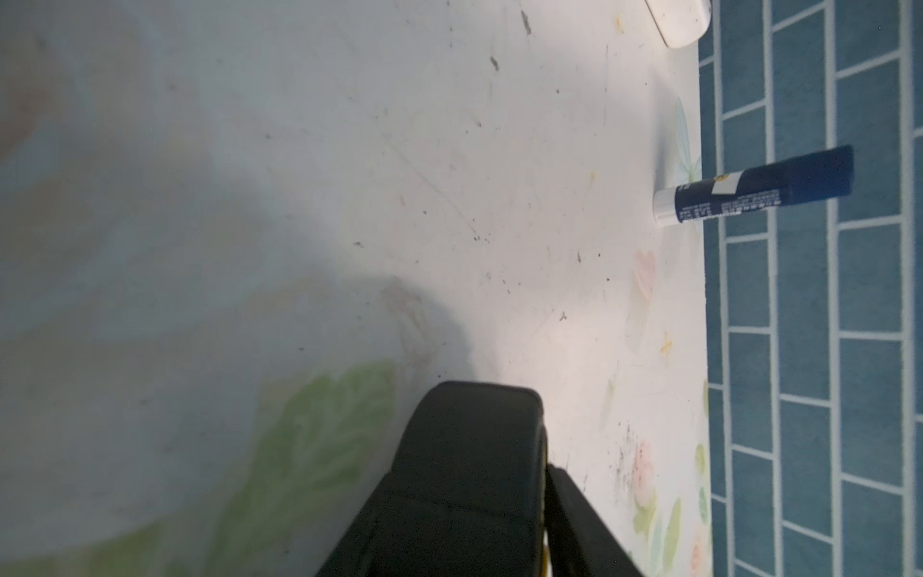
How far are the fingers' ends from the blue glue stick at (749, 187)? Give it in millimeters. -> 237 mm.
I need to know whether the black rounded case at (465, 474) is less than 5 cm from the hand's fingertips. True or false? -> True.
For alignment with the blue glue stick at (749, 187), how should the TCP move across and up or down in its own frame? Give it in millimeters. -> 175 mm to the right, 56 mm up.
